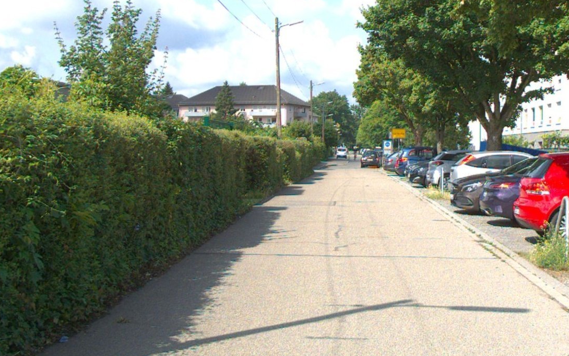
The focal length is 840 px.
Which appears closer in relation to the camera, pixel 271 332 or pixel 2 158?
pixel 2 158

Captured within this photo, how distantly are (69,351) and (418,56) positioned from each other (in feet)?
72.8

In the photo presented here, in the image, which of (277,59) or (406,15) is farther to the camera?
(277,59)

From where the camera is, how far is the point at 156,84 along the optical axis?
14.7m

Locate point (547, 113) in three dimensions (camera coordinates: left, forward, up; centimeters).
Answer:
(-2403, 7517, 557)

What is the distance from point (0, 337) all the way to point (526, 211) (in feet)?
31.4

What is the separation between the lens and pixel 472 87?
83.8 feet

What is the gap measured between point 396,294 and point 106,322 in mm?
3043

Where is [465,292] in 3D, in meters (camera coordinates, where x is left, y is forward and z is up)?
(-1.98, 9.09, -1.19)

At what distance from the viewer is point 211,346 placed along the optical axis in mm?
6754

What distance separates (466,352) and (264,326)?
72.3 inches

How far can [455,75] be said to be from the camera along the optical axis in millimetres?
25061

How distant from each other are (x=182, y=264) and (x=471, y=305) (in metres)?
4.29

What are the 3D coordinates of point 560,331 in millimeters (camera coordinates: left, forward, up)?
(-2369, 7095, -1261)

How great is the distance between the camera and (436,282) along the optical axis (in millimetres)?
9675

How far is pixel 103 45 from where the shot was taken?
495 inches

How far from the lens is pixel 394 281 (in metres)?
9.78

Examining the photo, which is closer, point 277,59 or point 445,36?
point 445,36

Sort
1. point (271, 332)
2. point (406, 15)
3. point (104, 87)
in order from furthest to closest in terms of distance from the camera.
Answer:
1. point (406, 15)
2. point (104, 87)
3. point (271, 332)

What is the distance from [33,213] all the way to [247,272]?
14.9 feet

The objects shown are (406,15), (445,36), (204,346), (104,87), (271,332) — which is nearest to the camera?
(204,346)

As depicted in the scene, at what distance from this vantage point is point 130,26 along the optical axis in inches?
521

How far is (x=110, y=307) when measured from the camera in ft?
27.0
